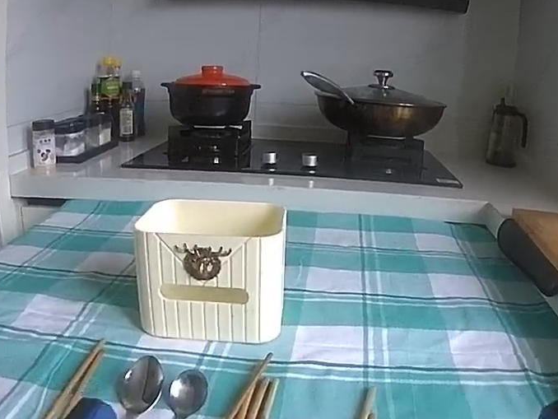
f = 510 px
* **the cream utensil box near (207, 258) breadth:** 159 mm
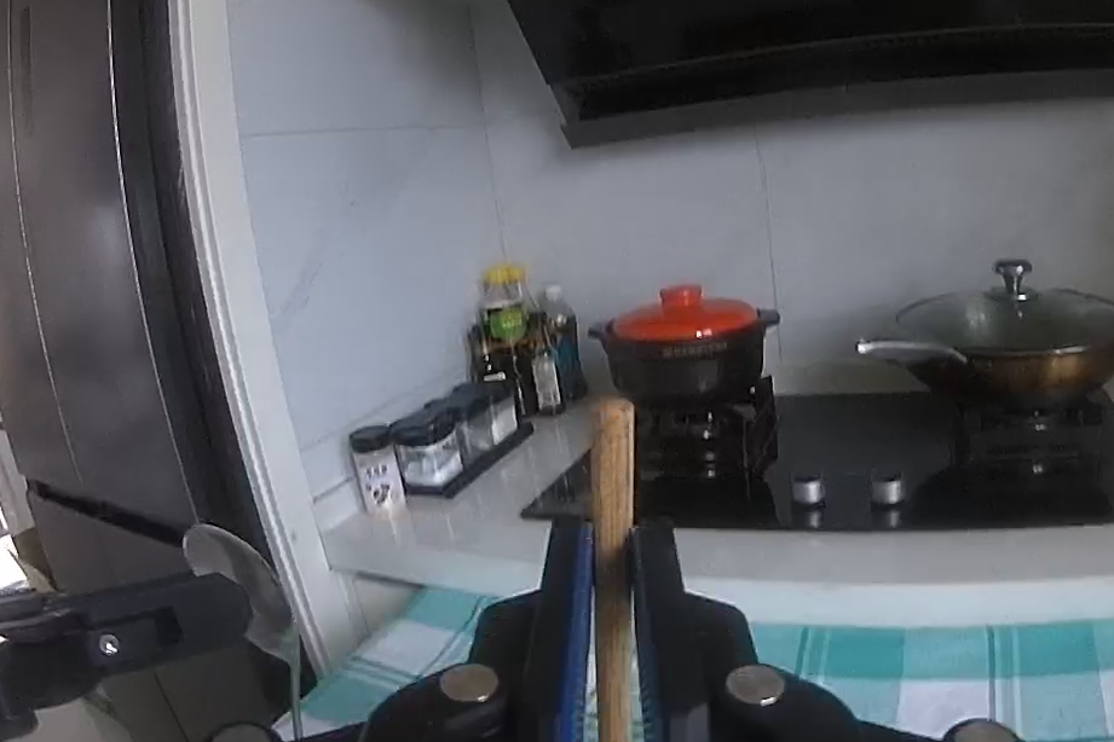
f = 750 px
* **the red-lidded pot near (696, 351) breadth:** 210 mm
